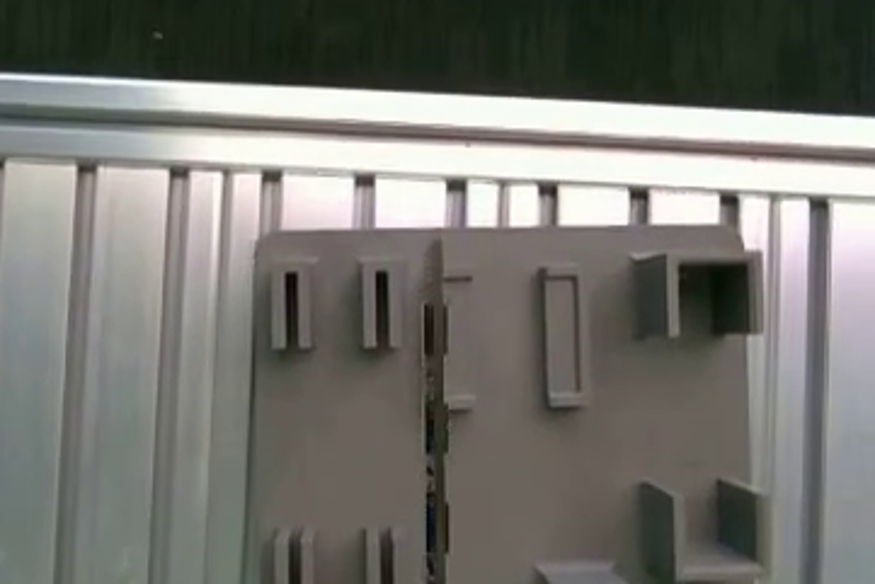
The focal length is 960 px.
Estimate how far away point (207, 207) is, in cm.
41.0
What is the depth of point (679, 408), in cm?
40.4
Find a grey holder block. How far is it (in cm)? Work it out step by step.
Position in the image: (692, 296)
Edges: (636, 295), (759, 295)
Size in pixels = 759 - 636 = 123 px
True size ≈ 4.7 cm
Depth = focal length · true size / size in pixels = 960 · 4.7 / 123 = 36.7 cm
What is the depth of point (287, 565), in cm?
37.7
